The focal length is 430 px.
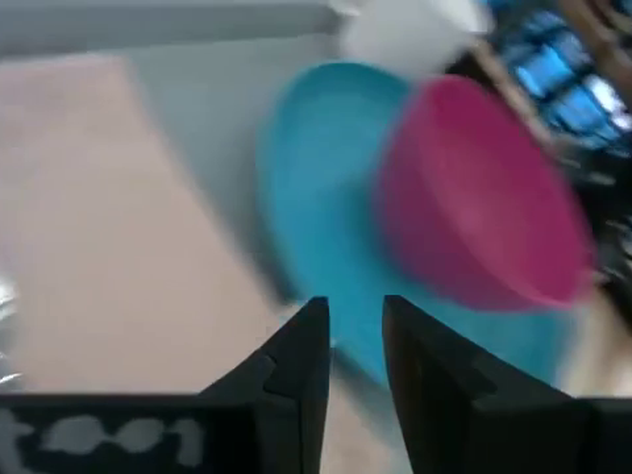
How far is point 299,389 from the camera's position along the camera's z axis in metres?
0.06

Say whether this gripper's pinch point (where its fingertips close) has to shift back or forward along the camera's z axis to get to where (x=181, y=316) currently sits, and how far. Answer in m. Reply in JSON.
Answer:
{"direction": "forward", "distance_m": 0.078}

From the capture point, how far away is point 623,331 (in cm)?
44.6

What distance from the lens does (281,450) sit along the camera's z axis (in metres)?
0.04

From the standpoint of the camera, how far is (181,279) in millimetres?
195

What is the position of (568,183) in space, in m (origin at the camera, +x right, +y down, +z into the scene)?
(0.283, -0.060, 0.472)

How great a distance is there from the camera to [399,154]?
219 mm

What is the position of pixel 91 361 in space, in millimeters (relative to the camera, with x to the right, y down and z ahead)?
(-84, 46, 159)

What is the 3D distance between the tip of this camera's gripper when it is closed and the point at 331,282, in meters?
0.13

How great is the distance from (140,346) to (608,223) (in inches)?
18.53

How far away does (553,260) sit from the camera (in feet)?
0.84

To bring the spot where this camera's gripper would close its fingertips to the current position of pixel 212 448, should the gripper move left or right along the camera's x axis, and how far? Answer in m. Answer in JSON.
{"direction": "left", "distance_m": 0.020}

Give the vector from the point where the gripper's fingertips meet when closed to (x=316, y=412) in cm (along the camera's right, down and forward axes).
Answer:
(-1.2, 0.7, -4.4)

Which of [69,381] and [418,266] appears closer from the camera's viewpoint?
[69,381]

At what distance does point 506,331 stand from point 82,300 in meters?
0.27

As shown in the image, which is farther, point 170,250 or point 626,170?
point 626,170

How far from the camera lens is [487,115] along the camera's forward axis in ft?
0.90

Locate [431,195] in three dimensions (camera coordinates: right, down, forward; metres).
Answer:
(0.053, -0.019, 0.197)

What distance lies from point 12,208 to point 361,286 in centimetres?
17.1

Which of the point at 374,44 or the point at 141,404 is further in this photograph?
the point at 374,44

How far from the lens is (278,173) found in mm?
235

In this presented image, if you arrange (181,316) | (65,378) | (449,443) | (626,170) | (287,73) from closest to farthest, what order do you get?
(449,443), (65,378), (181,316), (287,73), (626,170)

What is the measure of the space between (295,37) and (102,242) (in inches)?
9.56

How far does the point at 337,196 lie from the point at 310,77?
0.256ft

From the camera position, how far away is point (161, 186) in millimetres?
212

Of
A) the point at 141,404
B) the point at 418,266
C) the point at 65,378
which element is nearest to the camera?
the point at 141,404

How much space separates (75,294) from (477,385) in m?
0.16
